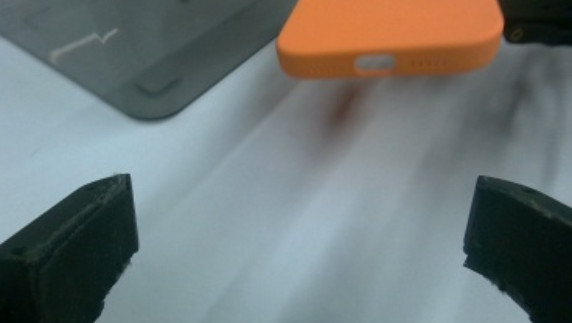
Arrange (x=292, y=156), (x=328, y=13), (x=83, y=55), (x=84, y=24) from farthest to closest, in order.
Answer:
(x=84, y=24), (x=83, y=55), (x=292, y=156), (x=328, y=13)

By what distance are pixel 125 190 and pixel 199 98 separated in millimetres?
134

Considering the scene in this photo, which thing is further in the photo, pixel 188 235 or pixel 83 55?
pixel 83 55

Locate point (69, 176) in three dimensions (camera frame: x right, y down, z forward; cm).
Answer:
(-10.6, 0.7, 15.9)

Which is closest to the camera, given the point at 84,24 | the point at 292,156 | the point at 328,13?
the point at 328,13

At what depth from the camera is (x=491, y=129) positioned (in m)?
0.21

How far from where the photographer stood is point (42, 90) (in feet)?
0.62

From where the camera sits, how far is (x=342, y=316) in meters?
0.14

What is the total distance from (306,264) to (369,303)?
0.03 metres

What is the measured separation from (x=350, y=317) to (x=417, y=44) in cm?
10.6

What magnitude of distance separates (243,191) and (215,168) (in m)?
0.02

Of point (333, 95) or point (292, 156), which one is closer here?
point (292, 156)

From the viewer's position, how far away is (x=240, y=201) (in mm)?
162

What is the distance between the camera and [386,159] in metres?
0.19

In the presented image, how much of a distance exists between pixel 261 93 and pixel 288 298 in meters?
0.12

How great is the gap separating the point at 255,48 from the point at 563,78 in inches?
8.90

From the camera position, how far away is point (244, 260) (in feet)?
0.48

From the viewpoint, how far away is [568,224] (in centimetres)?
6.6

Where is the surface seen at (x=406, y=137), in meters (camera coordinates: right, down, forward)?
(0.070, -0.014, 0.201)

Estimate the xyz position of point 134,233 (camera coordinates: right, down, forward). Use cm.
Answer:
(-3.6, 1.7, 7.9)

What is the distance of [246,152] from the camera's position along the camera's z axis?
180mm

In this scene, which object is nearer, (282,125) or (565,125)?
(282,125)

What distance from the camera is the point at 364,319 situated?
0.450ft
